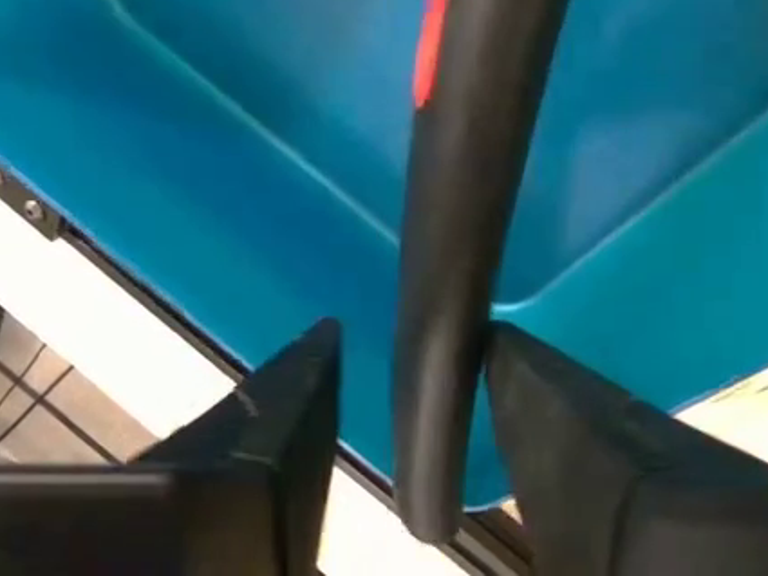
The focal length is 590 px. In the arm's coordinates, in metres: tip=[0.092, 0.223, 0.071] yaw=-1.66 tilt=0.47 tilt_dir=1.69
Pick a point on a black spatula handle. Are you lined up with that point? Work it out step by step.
Black spatula handle: at (458, 251)
Where the gripper would land: (416, 357)
Offset right in the image ~ 0.008 m
Offset up in the image ~ 0.025 m
Image right, in the arm's axes = (cos(yaw), sin(yaw)) = (cos(-1.66), sin(-1.66)) = (-0.089, -0.996)
Image up, in the arm's axes = (-sin(yaw), cos(yaw)) = (0.996, -0.089)
Move = offset right * image right + offset up * image up = 0.008 * (-0.089, -0.996) + 0.025 * (0.996, -0.089) = (0.024, -0.010) m
New position = tip + move = (0.092, 0.223) + (0.024, -0.010) = (0.116, 0.213) m
Length of the move = sqrt(0.024**2 + (-0.010)**2) = 0.026 m
Lined up (within 0.02 m)? 0.026 >= 0.02, so no
